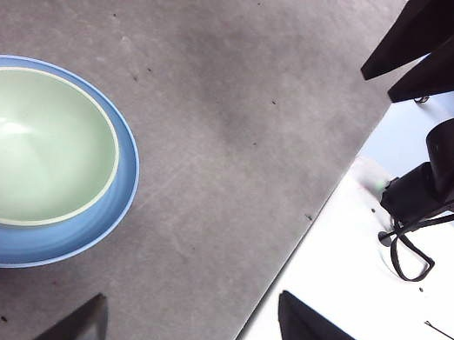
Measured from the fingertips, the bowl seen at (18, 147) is 274 mm away.
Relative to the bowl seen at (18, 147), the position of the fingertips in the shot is lower.
